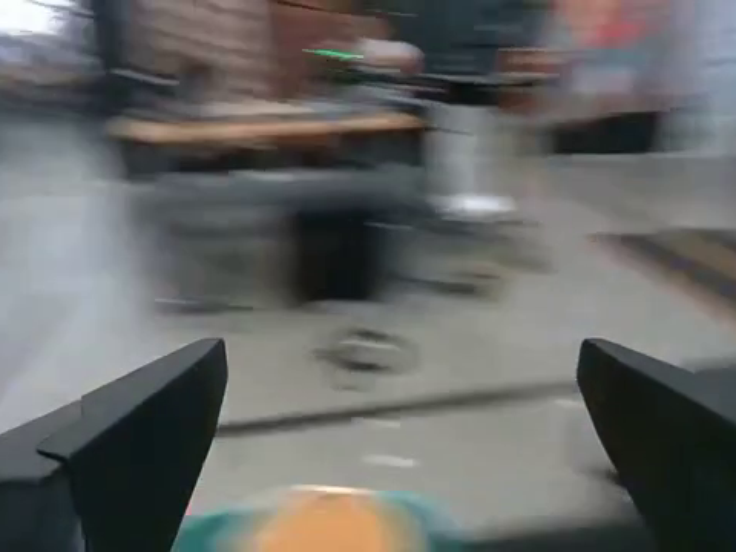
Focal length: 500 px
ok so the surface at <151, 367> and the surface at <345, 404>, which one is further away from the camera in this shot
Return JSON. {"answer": "surface at <345, 404>"}
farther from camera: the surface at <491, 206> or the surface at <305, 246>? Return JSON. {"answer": "surface at <491, 206>"}
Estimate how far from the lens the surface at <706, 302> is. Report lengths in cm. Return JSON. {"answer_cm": 236}
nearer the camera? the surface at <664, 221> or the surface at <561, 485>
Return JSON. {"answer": "surface at <561, 485>"}
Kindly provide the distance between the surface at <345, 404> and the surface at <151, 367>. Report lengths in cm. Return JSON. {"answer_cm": 173}
